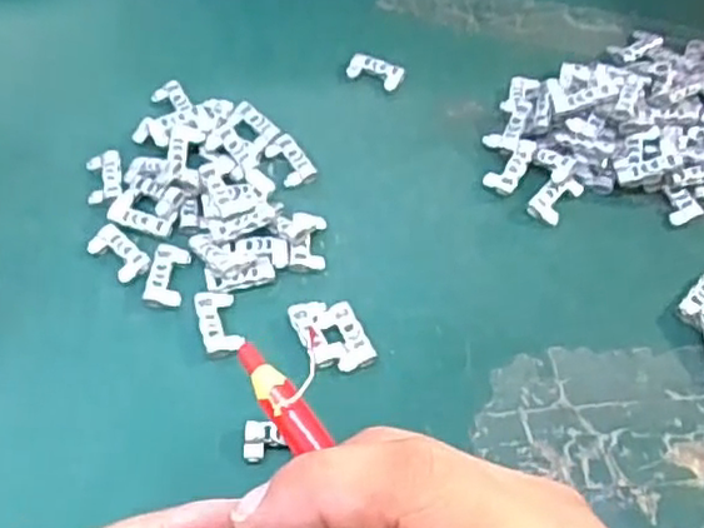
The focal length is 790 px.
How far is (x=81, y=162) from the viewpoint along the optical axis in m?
0.395

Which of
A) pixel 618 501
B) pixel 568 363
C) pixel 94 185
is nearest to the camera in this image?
pixel 618 501

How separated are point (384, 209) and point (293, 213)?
0.045 m

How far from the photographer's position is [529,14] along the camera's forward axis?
0.472 meters

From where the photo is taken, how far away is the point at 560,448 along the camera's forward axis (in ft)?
1.034

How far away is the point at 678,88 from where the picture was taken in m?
0.413

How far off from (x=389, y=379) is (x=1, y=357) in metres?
0.165

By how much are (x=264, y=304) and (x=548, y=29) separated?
0.804ft

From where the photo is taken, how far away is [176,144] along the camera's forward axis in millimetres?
391

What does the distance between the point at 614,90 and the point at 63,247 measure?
27.5cm

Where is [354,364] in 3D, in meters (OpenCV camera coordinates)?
(0.001, 0.042, 0.331)

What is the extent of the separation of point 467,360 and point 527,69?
0.187m

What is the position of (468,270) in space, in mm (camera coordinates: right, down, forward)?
(53, 3, 366)

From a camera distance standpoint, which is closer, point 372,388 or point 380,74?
point 372,388

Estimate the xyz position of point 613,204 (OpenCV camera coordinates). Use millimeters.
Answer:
(127, -29, 389)

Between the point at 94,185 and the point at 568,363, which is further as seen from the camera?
the point at 94,185

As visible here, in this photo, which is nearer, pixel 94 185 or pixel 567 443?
pixel 567 443

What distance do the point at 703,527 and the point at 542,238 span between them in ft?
0.465

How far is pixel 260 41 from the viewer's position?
45.3cm

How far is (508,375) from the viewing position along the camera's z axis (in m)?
0.333

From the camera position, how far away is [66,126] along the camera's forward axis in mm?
408

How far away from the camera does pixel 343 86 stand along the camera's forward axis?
1.417ft

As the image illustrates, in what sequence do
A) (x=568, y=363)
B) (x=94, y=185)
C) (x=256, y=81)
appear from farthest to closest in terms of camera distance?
(x=256, y=81) → (x=94, y=185) → (x=568, y=363)
